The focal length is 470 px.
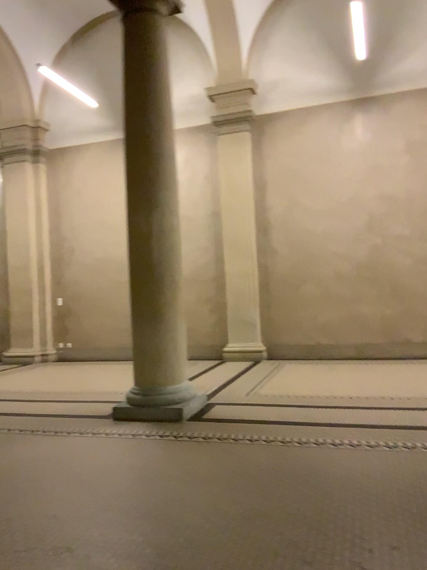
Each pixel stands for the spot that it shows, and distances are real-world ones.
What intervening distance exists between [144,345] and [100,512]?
7.02 feet

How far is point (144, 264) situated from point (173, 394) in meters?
1.26

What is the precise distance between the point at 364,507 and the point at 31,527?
1700mm

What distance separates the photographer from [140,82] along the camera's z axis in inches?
179

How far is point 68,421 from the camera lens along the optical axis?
439 centimetres

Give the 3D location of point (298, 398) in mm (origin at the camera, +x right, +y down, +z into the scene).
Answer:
(856, 1198, 4754)

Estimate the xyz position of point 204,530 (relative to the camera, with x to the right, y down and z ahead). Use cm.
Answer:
(-4, 121, 229)

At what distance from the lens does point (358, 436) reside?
368cm

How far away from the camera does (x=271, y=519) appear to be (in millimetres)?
2371

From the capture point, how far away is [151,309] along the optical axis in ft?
14.9

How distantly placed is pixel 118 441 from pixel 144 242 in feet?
5.99

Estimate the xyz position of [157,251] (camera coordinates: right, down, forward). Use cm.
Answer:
(-52, -26, 452)

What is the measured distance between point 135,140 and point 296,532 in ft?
12.0

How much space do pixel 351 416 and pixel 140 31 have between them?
408cm

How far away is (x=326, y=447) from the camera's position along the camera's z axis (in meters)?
3.45

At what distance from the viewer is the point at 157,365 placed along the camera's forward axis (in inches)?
178

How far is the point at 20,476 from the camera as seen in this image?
306cm

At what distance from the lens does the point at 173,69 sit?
4.80 m

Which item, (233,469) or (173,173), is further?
(173,173)

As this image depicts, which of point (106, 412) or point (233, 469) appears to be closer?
point (233, 469)
